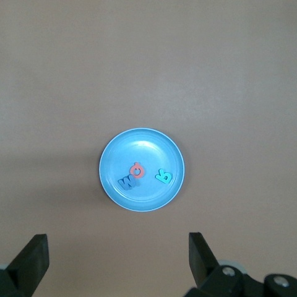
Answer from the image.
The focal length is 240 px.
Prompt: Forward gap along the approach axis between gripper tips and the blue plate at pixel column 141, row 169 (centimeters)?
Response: Estimated 40.4 cm.

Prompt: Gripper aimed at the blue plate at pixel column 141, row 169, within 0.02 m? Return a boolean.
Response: False

